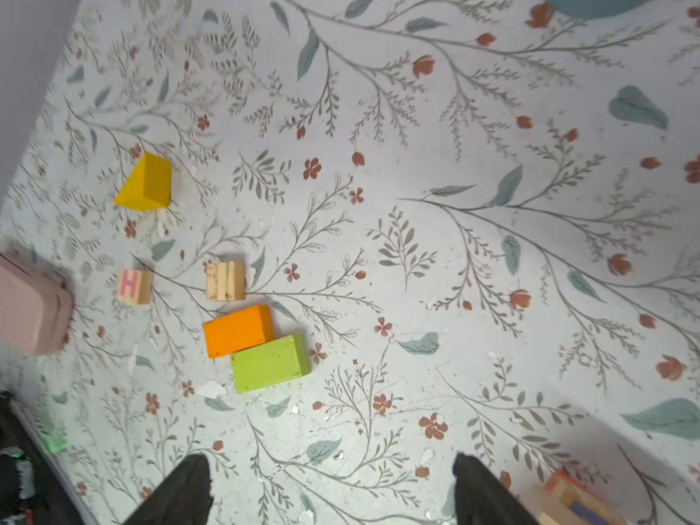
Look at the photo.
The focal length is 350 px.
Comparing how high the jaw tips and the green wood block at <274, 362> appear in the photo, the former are lower.
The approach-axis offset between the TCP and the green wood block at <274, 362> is 14.5cm.
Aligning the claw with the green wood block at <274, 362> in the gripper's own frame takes 4.0cm left and 8.3cm down.
